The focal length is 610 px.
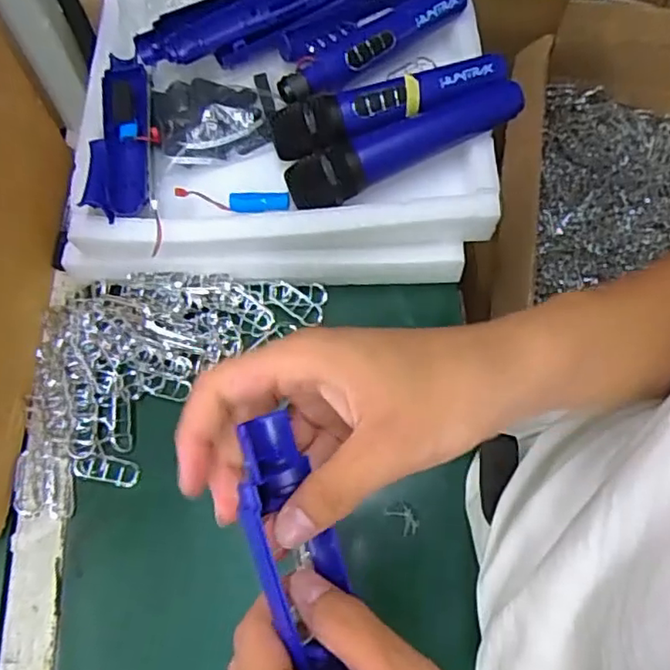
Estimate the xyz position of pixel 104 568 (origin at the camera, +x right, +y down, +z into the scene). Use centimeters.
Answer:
(-18.2, 18.4, 48.0)

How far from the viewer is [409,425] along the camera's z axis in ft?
0.742

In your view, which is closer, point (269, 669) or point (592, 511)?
point (269, 669)

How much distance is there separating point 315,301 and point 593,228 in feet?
2.018

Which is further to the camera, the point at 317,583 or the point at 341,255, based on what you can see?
the point at 341,255

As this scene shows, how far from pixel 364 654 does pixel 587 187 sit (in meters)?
0.938

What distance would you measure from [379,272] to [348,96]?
149 millimetres

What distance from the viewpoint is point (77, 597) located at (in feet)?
1.544

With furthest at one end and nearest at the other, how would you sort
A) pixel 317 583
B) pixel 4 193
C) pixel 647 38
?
1. pixel 647 38
2. pixel 4 193
3. pixel 317 583

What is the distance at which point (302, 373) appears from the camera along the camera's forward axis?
236 mm

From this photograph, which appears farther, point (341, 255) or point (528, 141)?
point (528, 141)

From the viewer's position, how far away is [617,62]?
0.927m

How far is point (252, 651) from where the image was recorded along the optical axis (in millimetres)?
217

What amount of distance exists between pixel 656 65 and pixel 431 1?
561 millimetres

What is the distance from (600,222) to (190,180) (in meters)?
0.706

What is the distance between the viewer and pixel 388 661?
0.205 meters

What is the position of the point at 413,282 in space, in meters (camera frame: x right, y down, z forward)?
(0.072, -0.048, 0.561)

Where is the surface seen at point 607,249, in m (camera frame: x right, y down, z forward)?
(0.430, -0.134, 0.959)

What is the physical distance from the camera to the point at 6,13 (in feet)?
1.740

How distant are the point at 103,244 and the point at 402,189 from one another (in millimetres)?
253

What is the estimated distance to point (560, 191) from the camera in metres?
0.975

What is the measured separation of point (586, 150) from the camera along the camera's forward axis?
987 millimetres

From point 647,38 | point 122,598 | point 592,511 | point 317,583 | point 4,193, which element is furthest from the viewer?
point 647,38
